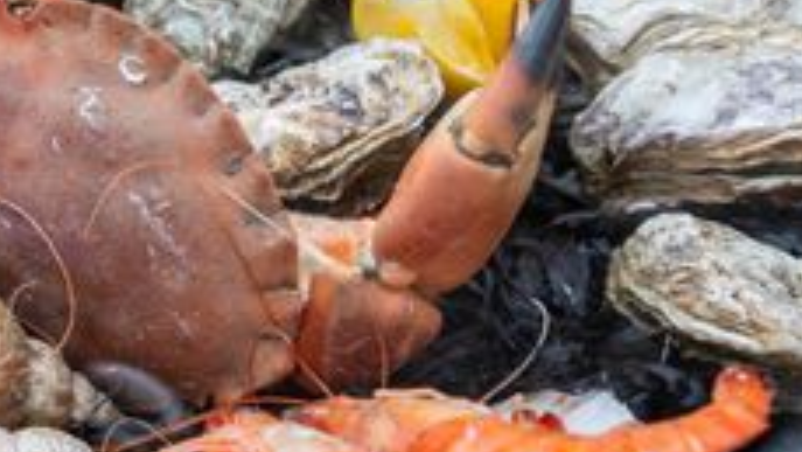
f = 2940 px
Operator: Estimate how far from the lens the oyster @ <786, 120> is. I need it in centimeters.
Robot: 72 cm
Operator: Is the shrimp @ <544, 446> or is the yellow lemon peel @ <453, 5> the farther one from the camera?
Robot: The yellow lemon peel
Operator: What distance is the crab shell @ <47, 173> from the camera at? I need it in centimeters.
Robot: 70 cm
